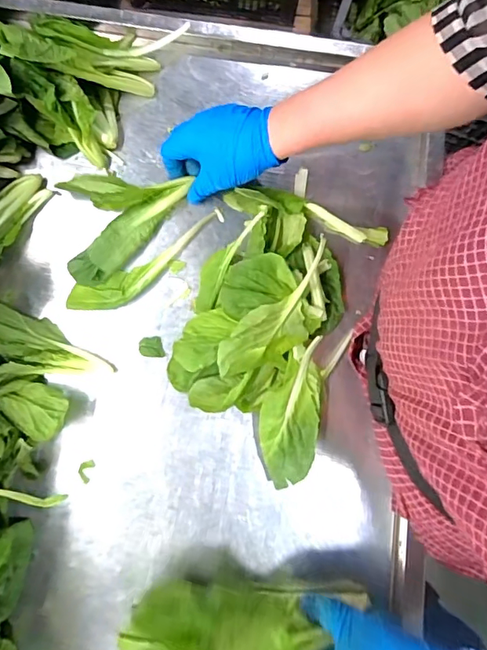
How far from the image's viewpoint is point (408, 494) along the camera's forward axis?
0.449 m

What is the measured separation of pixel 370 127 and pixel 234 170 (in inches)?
5.06

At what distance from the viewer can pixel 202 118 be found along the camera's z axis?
0.433 metres

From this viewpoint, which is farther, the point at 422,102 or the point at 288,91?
the point at 288,91

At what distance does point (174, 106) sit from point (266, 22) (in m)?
0.923

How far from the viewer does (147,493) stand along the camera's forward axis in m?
0.503

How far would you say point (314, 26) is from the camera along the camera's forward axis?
1389 mm

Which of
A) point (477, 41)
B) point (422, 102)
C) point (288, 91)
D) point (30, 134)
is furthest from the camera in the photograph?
point (288, 91)

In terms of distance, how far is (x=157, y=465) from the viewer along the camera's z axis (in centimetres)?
50.4

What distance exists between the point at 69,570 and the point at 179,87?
1.680 feet

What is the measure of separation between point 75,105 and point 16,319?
226mm

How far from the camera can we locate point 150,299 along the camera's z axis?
1.668ft

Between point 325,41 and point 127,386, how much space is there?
43.5 centimetres

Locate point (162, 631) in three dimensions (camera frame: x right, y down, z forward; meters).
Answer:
(-0.070, 0.237, 0.447)

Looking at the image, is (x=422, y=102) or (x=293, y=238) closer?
(x=422, y=102)

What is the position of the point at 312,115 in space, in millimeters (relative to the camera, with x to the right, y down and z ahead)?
(59, -183, 385)

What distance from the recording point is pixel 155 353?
19.65 inches

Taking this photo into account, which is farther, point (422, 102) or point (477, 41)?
point (422, 102)

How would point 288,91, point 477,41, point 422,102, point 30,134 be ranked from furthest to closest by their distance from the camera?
1. point 288,91
2. point 30,134
3. point 422,102
4. point 477,41

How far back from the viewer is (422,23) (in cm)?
33.6

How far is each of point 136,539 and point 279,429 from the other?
172 mm

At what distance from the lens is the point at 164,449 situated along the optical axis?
19.79 inches

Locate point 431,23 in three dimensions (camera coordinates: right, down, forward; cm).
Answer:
(14.4, -23.2, 33.3)
